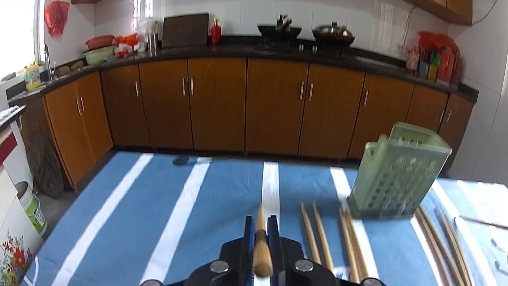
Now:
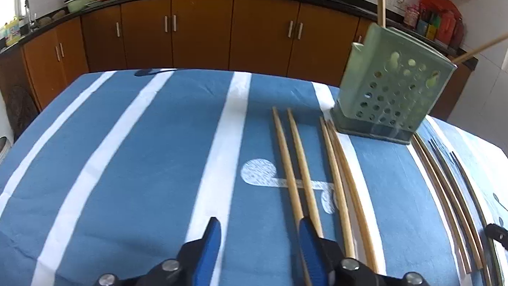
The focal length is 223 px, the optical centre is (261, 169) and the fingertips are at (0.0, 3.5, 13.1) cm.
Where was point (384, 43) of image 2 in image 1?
[390, 152]
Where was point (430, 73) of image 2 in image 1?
[429, 163]
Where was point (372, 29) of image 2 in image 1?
[381, 143]
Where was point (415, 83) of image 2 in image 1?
[416, 174]
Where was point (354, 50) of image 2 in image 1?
[366, 152]
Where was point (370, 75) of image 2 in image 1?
[379, 176]
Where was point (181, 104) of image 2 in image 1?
[223, 202]
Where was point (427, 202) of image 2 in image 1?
[425, 268]
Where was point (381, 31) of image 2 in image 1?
[388, 145]
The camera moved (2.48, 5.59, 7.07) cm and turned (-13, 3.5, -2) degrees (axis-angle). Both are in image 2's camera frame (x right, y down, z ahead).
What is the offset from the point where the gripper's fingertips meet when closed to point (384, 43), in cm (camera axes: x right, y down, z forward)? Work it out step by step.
Same point in image 1: (390, 152)
Lens distortion: too large to triangulate
Depth ≈ 17.3 cm
Right of the camera ≈ 12.4 cm
Down from the camera ≈ -12.7 cm
Offset = (right, down, depth) - fingertips = (12.4, -12.7, 17.3) - (0.0, 3.5, 13.1) = (12.4, -16.2, 4.2) cm
Between the fingers? no
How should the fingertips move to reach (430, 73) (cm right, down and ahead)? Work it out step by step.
Same point in image 1: (429, 163)
Lens distortion: too large to triangulate
Depth ≈ 18.9 cm
Right of the camera ≈ 20.2 cm
Down from the camera ≈ -11.4 cm
Offset = (right, down, depth) - fingertips = (20.2, -11.4, 18.9) - (0.0, 3.5, 13.1) = (20.2, -14.9, 5.8) cm
Between the fingers? no
